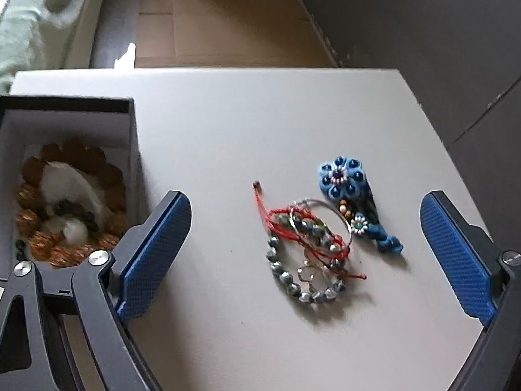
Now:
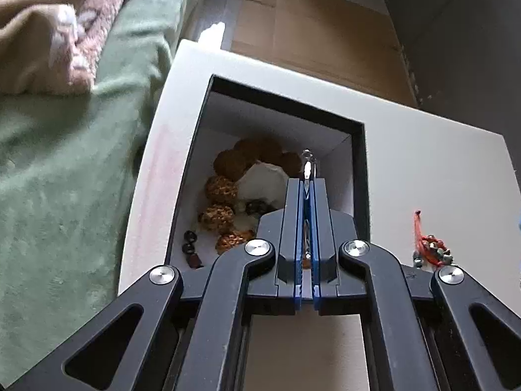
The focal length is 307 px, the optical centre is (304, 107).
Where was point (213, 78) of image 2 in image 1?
[0, 98]
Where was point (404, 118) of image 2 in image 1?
[246, 81]
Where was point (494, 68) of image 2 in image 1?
[403, 9]
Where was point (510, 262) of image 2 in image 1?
hidden
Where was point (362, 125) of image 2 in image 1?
[130, 101]
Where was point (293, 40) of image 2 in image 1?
[195, 40]
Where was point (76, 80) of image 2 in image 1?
out of view
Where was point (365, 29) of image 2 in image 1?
[270, 9]
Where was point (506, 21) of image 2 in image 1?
out of view
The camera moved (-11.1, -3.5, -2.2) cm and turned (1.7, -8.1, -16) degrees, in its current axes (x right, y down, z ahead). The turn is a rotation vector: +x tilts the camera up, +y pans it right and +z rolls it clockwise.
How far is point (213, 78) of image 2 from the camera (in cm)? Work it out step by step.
In image 1: (0, 98)
Lens distortion: too large to triangulate
Estimated depth ≈ 16.7 cm
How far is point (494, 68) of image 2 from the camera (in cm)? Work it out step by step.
In image 1: (403, 9)
Lens distortion: too large to triangulate
Estimated depth ≈ 76.6 cm
